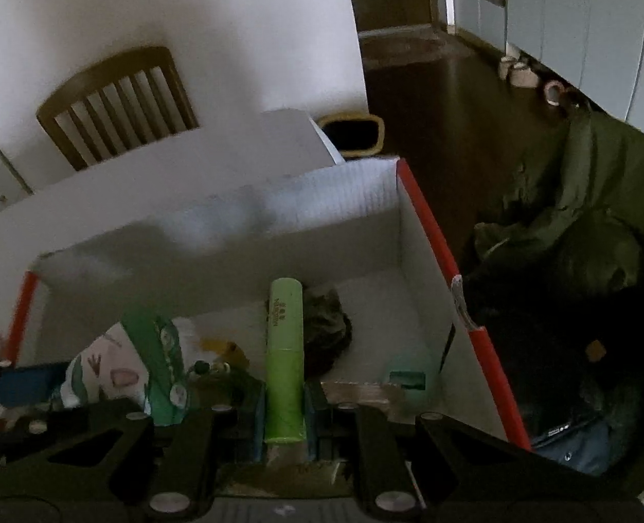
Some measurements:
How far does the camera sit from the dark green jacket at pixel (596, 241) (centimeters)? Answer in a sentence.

Relative to the camera, the dark green jacket at pixel (596, 241) sits at a depth of 40.2 cm.

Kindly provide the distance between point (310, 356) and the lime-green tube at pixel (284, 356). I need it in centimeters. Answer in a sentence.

The actual distance between point (310, 356) and the lime-green tube at pixel (284, 356) is close to 10.1 cm.

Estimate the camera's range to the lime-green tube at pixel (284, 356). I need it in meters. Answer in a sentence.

The range from the camera to the lime-green tube at pixel (284, 356) is 0.148 m.

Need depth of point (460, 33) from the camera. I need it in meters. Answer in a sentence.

The estimated depth of point (460, 33) from the camera is 2.294 m.

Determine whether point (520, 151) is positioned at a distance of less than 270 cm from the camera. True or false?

True

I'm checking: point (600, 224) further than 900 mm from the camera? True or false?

False

